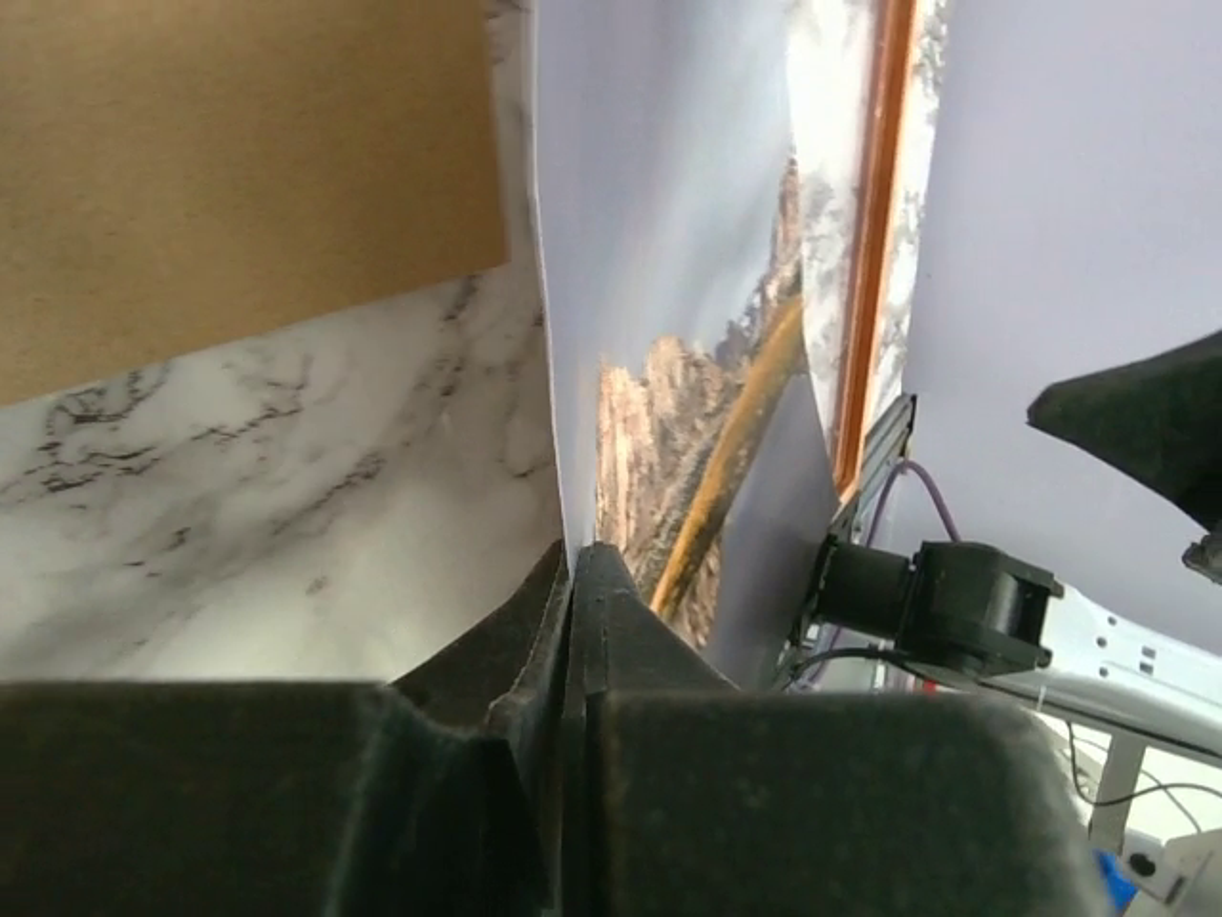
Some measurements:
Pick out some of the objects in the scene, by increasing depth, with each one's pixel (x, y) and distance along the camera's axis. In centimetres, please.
1. brown cardboard: [178, 176], 11.9 cm
2. brown wooden frame: [877, 163], 47.4 cm

